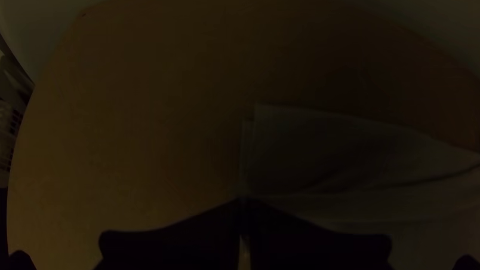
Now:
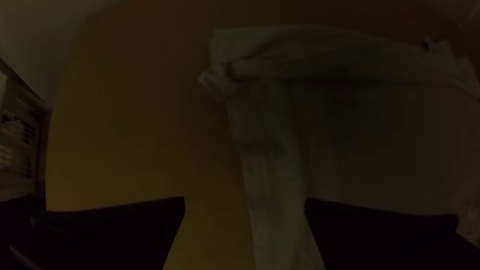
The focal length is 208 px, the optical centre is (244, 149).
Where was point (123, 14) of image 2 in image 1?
[125, 15]
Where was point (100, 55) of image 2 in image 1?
[77, 78]
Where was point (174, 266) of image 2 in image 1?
out of view
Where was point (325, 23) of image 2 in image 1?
[408, 110]
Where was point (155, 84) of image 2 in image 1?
[139, 176]
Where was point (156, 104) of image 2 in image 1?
[138, 216]
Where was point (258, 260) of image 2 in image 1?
out of view
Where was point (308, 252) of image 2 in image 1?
out of view
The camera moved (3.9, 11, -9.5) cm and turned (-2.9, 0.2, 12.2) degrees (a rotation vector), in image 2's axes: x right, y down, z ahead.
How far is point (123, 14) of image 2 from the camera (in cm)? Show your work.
Same point in image 1: (125, 15)
Lens distortion: too large to triangulate
Estimated depth ≈ 28.2 cm
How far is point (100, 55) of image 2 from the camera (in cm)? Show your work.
Same point in image 1: (77, 78)
Lens distortion: too large to triangulate
Estimated depth ≈ 25.3 cm
